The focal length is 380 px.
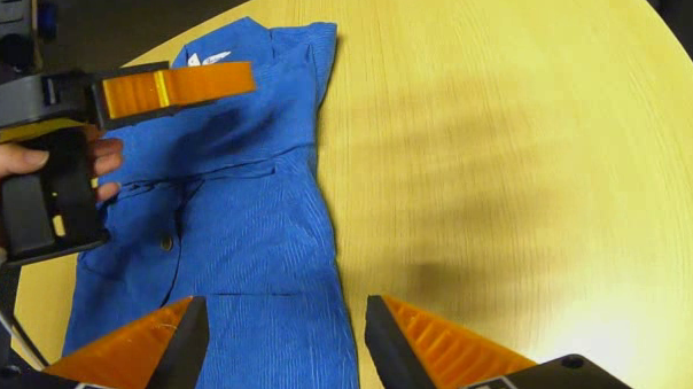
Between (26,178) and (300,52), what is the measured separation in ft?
1.072

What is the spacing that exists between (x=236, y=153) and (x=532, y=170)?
29.5 centimetres

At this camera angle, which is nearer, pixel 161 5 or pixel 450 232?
pixel 450 232

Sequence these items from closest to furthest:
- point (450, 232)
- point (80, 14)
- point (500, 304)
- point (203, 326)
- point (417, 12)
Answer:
1. point (203, 326)
2. point (500, 304)
3. point (450, 232)
4. point (417, 12)
5. point (80, 14)

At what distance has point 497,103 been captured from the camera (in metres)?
0.294

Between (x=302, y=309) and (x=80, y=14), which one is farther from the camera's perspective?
(x=80, y=14)

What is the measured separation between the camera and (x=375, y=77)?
35.8cm

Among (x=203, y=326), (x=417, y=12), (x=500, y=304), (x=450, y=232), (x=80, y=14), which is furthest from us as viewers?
(x=80, y=14)

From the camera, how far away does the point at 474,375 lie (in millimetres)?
90

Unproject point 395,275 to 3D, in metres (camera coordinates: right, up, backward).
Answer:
(0.040, -0.072, -0.281)

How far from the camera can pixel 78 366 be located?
75mm

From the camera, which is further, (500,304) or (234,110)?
(234,110)

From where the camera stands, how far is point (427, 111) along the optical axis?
32.0cm

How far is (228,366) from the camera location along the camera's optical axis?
0.297m

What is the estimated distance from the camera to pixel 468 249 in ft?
0.868

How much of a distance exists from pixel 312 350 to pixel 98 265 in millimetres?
368

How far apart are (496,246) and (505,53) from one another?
200mm

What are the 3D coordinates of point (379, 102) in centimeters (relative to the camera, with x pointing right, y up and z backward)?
(3.4, 9.9, -34.6)

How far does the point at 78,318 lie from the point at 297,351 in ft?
1.257

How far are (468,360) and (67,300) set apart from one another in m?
0.623

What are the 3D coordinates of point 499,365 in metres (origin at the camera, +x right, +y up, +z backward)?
(0.049, -0.059, -0.094)

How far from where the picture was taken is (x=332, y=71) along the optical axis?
1.269 ft

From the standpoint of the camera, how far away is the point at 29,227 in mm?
174
